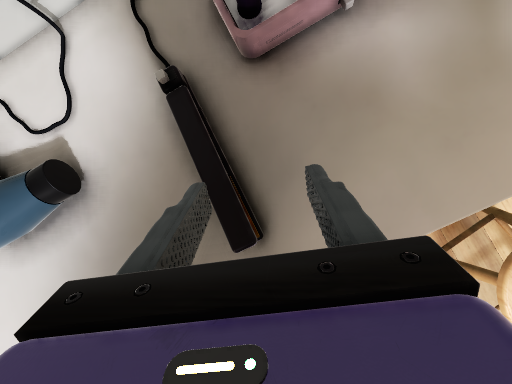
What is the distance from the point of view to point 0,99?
42.5 cm

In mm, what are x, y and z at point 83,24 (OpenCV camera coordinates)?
(-272, -265, 407)

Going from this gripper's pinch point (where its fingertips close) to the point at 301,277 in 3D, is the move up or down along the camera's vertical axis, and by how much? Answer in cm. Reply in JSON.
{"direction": "down", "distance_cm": 2.4}

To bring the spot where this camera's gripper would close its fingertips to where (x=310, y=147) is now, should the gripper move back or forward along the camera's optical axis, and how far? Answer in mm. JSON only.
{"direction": "forward", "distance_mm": 160}

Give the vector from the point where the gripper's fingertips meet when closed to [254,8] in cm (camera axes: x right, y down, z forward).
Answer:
(-0.2, -22.5, 13.3)

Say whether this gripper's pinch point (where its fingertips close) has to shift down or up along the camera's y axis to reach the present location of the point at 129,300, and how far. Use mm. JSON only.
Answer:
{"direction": "down", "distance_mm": 31}

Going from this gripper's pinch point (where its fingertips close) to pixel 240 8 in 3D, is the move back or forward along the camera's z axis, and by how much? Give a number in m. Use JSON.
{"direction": "forward", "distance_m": 0.134}

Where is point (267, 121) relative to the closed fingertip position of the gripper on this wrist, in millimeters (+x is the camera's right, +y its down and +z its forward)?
(15, -95, 171)

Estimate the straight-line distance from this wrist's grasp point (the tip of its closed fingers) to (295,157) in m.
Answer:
0.177

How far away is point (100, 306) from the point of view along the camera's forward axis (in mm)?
68

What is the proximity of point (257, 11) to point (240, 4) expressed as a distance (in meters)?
0.025

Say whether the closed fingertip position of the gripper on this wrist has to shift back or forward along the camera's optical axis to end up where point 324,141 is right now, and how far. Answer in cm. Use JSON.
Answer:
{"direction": "forward", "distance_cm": 15.8}

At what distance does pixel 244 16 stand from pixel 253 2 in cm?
2.3

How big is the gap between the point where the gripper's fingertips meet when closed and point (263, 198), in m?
0.170

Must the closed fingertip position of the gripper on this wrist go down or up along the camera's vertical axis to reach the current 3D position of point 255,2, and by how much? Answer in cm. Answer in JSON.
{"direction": "up", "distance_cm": 22.7}

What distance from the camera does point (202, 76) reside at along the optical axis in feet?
1.224

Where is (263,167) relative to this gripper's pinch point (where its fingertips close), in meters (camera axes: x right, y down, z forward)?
(0.010, -0.032, 0.170)

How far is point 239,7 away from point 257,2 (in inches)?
0.90

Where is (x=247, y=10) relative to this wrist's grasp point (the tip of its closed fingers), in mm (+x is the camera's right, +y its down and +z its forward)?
(-11, -222, 133)

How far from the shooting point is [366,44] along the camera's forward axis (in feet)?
1.105
